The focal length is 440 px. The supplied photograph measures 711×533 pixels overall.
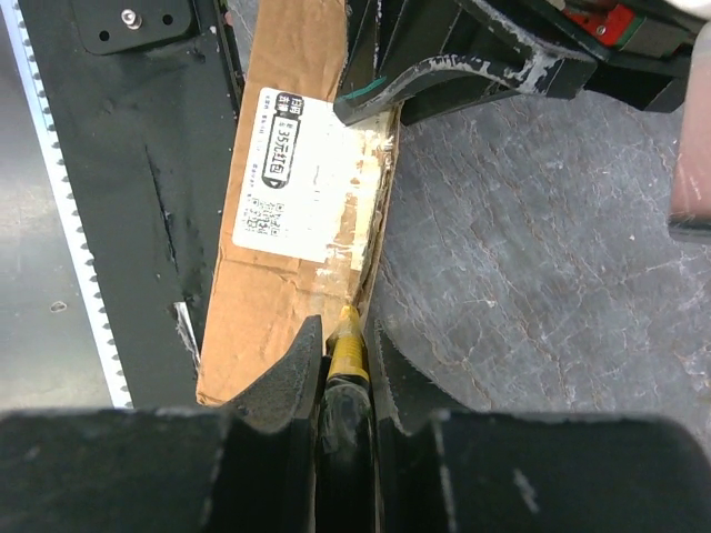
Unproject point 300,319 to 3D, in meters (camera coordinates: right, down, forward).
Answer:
(-0.026, 0.025, 0.209)

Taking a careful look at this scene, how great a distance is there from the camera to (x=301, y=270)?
207 mm

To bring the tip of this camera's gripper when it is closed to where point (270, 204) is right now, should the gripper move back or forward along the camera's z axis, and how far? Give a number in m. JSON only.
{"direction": "forward", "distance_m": 0.057}

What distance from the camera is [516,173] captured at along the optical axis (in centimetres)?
26.9

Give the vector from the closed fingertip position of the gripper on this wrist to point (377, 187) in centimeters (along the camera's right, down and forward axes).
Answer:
(1.3, -5.8, 5.4)

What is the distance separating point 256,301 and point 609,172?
0.744ft

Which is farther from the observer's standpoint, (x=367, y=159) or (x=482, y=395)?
(x=482, y=395)

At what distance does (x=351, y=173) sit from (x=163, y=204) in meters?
0.140

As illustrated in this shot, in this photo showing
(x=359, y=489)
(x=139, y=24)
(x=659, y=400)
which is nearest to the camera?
(x=359, y=489)

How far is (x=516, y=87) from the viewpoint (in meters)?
0.107

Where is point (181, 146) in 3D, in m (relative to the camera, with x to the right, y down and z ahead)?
(-0.108, -0.077, 0.272)

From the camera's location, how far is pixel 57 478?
0.031m

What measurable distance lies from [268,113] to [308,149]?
2.5cm

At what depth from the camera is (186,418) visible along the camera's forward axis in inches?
1.35

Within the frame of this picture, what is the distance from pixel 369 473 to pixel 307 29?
190mm

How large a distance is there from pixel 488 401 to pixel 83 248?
11.12 inches

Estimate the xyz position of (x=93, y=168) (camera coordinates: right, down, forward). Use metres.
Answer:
(-0.165, -0.063, 0.273)

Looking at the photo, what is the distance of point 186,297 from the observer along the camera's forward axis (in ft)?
0.920

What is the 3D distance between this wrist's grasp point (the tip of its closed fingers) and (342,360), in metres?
0.043

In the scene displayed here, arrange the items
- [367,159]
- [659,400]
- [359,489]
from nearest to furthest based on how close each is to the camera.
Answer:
[359,489]
[367,159]
[659,400]

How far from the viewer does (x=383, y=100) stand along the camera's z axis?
0.564 ft

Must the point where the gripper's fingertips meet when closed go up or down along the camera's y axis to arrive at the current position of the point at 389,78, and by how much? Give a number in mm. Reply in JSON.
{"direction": "up", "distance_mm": 92}

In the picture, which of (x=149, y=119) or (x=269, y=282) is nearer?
(x=269, y=282)

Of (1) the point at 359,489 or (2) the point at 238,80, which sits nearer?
(1) the point at 359,489

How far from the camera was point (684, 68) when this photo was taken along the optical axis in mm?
117

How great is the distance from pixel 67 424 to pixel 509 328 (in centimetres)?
27.6

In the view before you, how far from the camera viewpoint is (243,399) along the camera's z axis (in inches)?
3.24
